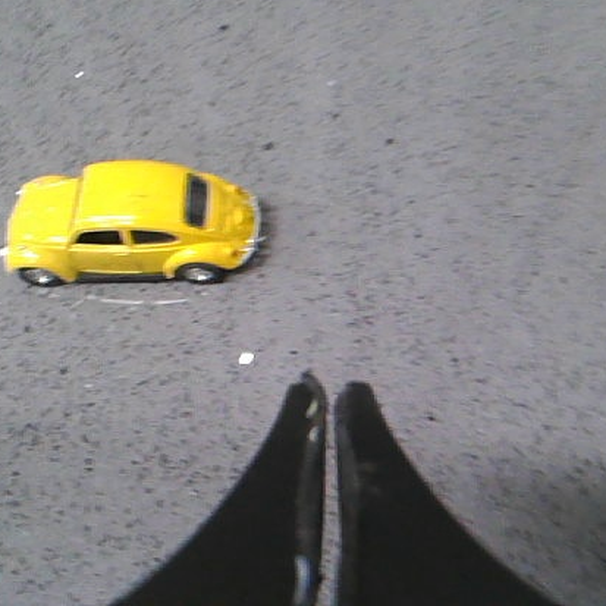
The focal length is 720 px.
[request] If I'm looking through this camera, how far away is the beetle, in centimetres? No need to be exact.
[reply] Depth: 29 centimetres.
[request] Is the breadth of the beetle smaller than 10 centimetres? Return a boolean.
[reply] True
